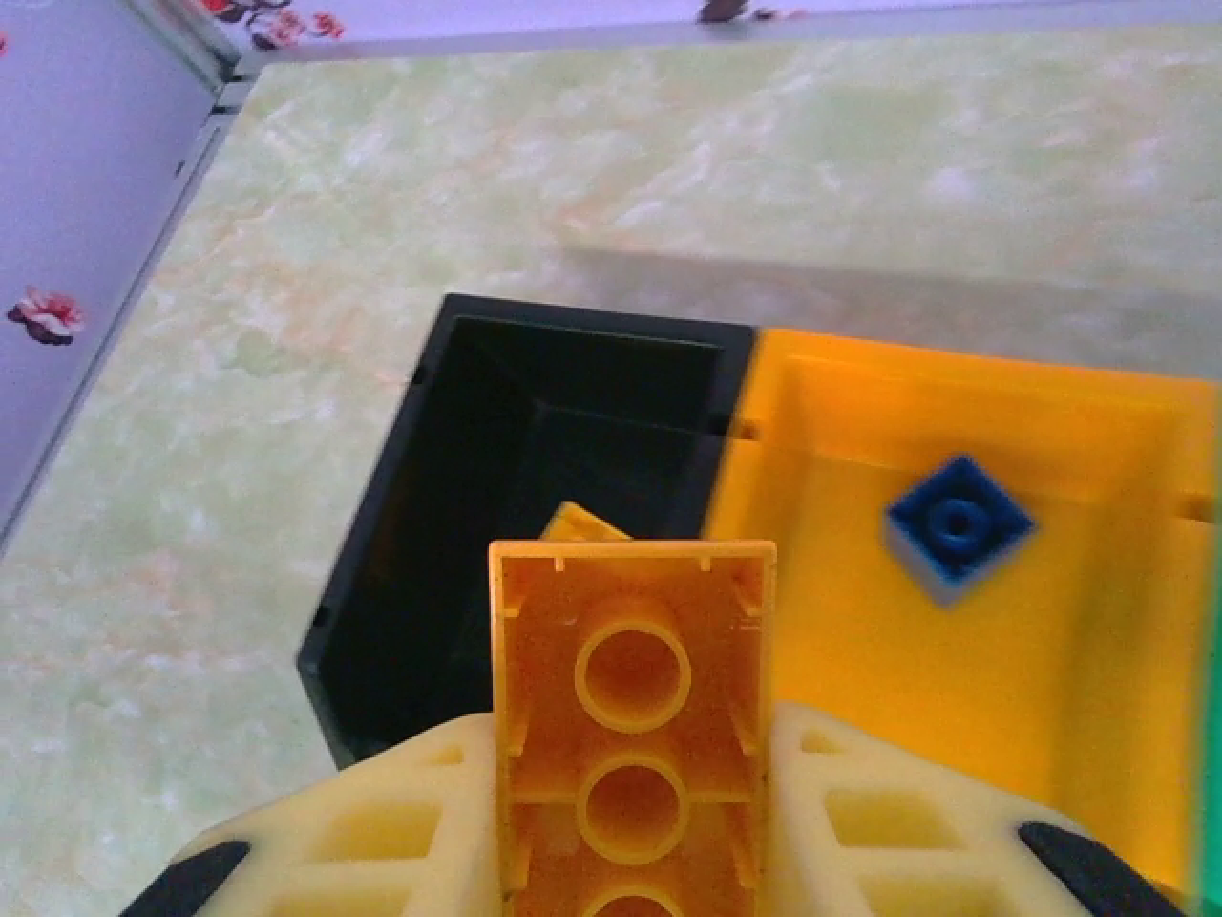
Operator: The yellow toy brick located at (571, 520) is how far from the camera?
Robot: 11 inches
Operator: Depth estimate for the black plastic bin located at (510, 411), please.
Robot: 12 inches
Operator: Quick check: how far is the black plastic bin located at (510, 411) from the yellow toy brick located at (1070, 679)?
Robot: 9 inches
